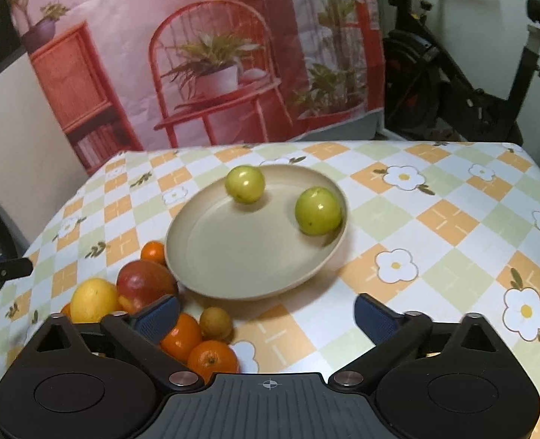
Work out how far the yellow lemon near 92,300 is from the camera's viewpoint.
Approx. 0.219 m
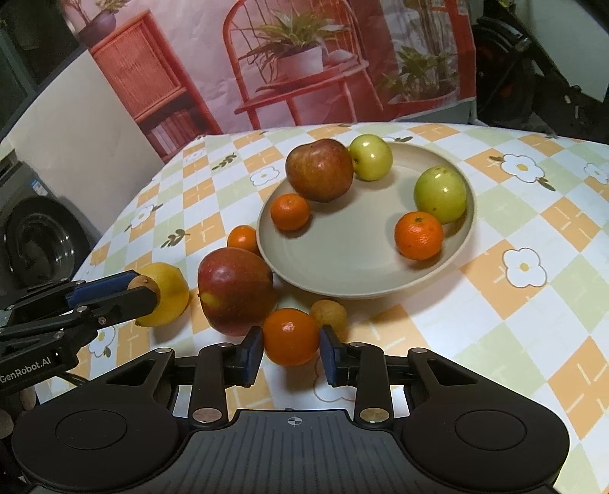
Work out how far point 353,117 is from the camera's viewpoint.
Approx. 0.861 m
